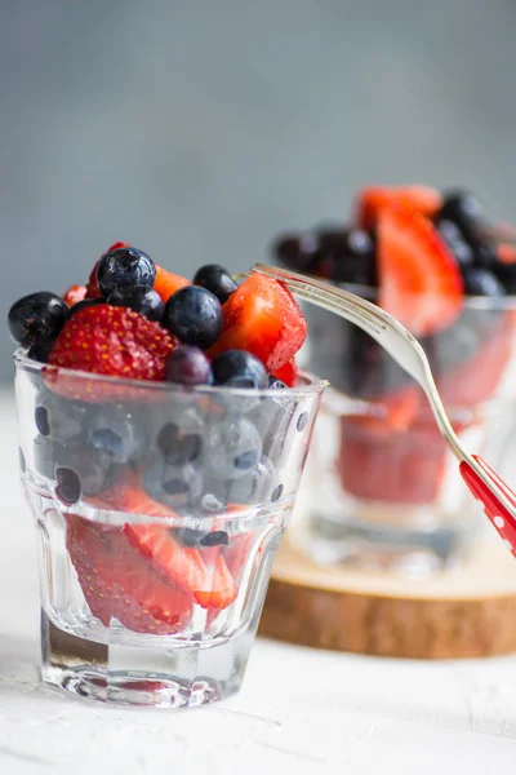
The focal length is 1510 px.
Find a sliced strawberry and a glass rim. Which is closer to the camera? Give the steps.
Sliced strawberry: at (417, 273), depth ≈ 55.0 cm
Glass rim: at (170, 386), depth ≈ 35.6 cm
Compare the depths: 35.6 < 55.0
Closer: glass rim
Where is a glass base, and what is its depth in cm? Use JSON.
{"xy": [142, 671], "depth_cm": 38.2}
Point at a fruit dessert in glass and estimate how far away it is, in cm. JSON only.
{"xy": [156, 472], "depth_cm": 36.0}
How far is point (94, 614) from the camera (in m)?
0.381
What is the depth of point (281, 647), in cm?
46.1
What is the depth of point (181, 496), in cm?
36.3
